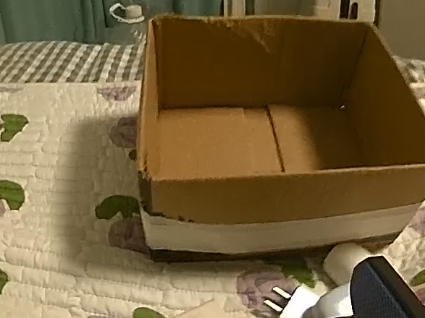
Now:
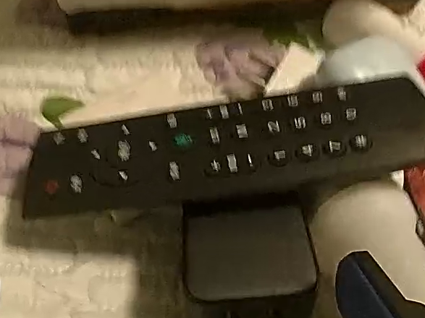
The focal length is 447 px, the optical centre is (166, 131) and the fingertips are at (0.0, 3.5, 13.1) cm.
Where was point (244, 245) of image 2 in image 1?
out of view
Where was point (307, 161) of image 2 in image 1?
out of view
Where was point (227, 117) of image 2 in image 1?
out of view
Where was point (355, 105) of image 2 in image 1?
out of view
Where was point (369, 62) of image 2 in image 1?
[348, 301]
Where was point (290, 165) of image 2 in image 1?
out of view
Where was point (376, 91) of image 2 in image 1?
out of view
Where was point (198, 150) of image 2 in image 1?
out of view
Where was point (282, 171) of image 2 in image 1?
out of view
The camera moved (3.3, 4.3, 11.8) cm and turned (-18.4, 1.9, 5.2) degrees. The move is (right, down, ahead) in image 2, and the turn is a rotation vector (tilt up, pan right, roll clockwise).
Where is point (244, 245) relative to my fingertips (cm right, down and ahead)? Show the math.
Same point in image 1: out of view, so can't triangulate
Estimated depth ≈ 13.6 cm
Right of the camera ≈ 2.5 cm
Down from the camera ≈ 3.6 cm
Offset = (right, down, depth) - fingertips = (2.5, 3.6, 13.6) - (0.0, 3.5, 13.1) = (2.5, 0.1, 0.5) cm
Between the fingers? maybe
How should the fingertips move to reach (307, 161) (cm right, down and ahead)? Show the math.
Same point in image 1: out of view, so can't triangulate
Estimated depth ≈ 13.9 cm
Right of the camera ≈ 4.6 cm
Down from the camera ≈ 1.0 cm
Offset = (right, down, depth) - fingertips = (4.6, 1.0, 13.9) - (0.0, 3.5, 13.1) = (4.6, -2.5, 0.8) cm
Between the fingers? no
